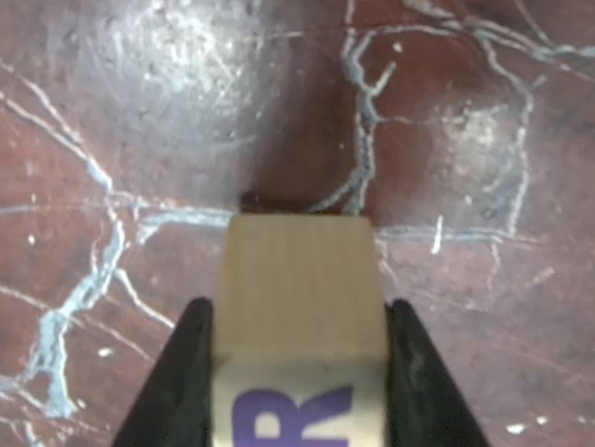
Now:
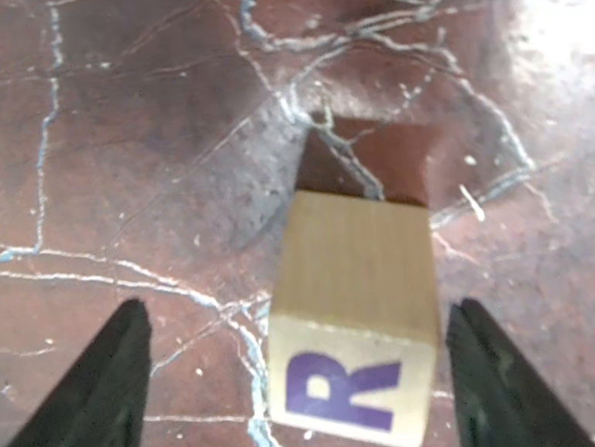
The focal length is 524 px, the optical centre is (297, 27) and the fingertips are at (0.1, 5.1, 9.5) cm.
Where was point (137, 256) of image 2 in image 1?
[56, 89]
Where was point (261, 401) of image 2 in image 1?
[79, 300]
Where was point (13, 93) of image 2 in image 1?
out of view
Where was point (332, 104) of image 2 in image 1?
[393, 75]
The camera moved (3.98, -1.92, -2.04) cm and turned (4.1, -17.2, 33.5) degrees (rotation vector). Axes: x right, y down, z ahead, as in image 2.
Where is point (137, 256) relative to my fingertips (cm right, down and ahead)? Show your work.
Match in image 1: (56, 89)
Lens distortion: small
With the camera's turn undone = (56, 89) rotated by (-4.1, 17.2, -33.5) degrees = (296, 193)
Shift in x = 296 - 137 = 159 px
Pixels from centre = 296 - 297 = -1 px
Depth = (focal length · move right - pixels from centre · move ahead) / shift = (524 · 3.98 - (-1) · (-2.04)) / 159 = (2085.52 - 2.04) / 159 = 2083.48 / 159 = 13.1 cm
Right of the camera ≈ -4.0 cm
Down from the camera ≈ 5.3 cm
From the fingertips = (right, down, depth) - fingertips = (-4.0, 5.3, 13.1) - (0.1, 5.1, 9.5) = (-4.1, 0.2, 3.6) cm
Between the fingers? no
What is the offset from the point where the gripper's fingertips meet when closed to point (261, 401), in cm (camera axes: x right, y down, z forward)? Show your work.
Match in image 1: (79, 300)
Lens distortion: small
With the camera's turn undone = (79, 300) rotated by (-4.1, 17.2, -33.5) degrees = (429, 371)
Shift in x = 429 - 261 = 168 px
Pixels from centre = 429 - 297 = 132 px
Depth = (focal length · move right - pixels from centre · move ahead) / shift = (524 · 3.98 - 132 · (-2.04)) / 168 = (2085.52 - (-269.28)) / 168 = 2354.8 / 168 = 14.0 cm
Right of the camera ≈ -1.0 cm
Down from the camera ≈ 9.3 cm
From the fingertips = (right, down, depth) - fingertips = (-1.0, 9.3, 14.0) - (0.1, 5.1, 9.5) = (-1.1, 4.2, 4.5) cm
Between the fingers? no
